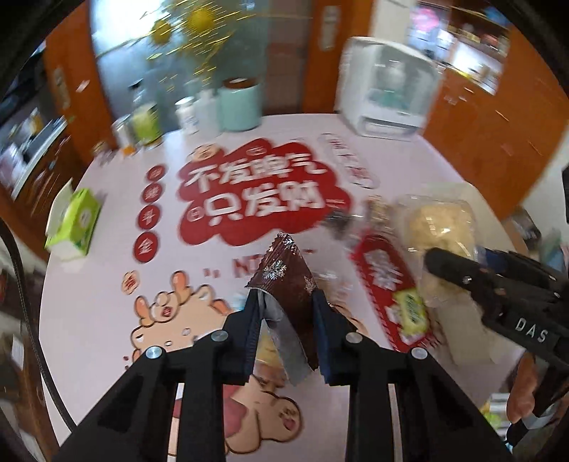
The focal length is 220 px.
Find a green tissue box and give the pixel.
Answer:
(76, 222)

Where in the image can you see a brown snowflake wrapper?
[288,274]

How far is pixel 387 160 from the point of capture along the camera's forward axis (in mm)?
476

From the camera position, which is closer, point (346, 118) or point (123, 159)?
point (123, 159)

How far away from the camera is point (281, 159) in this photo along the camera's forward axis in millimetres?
443

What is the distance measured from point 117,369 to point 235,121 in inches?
22.11

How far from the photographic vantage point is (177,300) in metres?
0.267

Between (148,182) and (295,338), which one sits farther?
(148,182)

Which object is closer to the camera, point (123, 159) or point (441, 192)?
point (441, 192)

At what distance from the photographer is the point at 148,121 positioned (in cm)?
40.0

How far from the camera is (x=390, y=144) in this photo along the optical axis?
52.7 cm

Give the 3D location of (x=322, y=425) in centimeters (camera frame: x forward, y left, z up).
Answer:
(18.9, -4.8, -22.2)

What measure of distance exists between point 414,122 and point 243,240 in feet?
1.870

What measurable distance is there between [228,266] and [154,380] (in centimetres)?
25.5

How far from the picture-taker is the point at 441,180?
46.2cm

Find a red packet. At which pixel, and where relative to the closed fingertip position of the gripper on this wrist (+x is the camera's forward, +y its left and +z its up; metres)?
[384,274], offset (0.177, -0.156, -0.016)

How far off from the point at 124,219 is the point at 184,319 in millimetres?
239

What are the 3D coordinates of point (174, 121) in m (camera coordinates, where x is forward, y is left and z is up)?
(0.502, 0.309, 0.342)

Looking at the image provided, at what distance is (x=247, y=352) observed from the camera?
2.91 inches

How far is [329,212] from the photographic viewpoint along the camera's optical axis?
0.366 m
